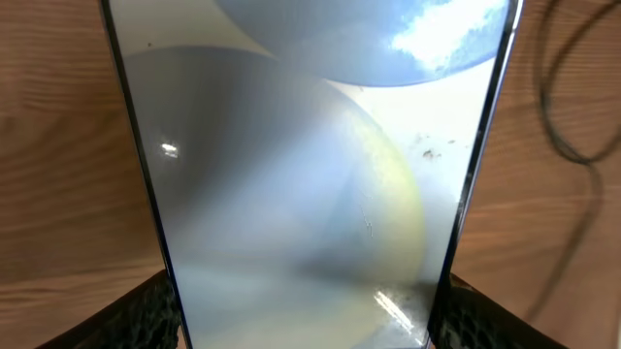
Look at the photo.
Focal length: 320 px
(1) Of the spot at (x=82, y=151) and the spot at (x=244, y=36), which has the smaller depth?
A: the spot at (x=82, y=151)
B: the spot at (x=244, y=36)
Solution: B: the spot at (x=244, y=36)
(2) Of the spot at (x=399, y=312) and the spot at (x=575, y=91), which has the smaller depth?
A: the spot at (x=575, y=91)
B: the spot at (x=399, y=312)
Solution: B: the spot at (x=399, y=312)
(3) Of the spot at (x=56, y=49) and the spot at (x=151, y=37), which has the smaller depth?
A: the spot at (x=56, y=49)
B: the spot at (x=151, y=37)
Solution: B: the spot at (x=151, y=37)
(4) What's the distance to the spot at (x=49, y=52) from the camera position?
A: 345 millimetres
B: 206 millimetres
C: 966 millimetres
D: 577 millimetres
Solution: B: 206 millimetres
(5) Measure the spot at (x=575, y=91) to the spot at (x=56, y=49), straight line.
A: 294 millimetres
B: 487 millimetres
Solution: B: 487 millimetres
